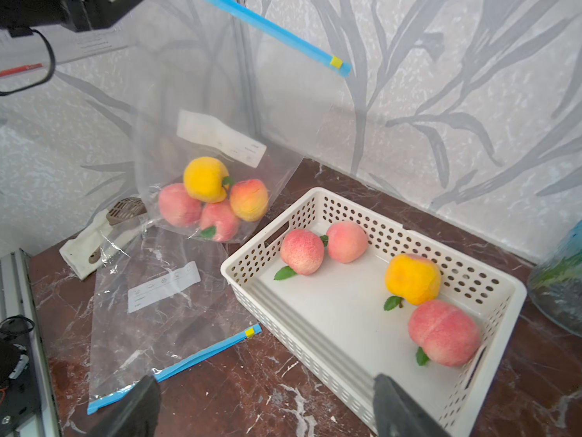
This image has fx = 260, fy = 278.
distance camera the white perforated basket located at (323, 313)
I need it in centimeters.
It's 43 cm away.

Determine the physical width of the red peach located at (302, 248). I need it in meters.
About 0.07 m, judging by the image.

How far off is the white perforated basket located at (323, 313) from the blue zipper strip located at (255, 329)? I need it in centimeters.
About 11 cm, straight-line.

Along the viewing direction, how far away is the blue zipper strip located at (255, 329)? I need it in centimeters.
Looks like 43 cm.

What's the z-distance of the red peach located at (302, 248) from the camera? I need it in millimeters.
Looks like 441 mm.

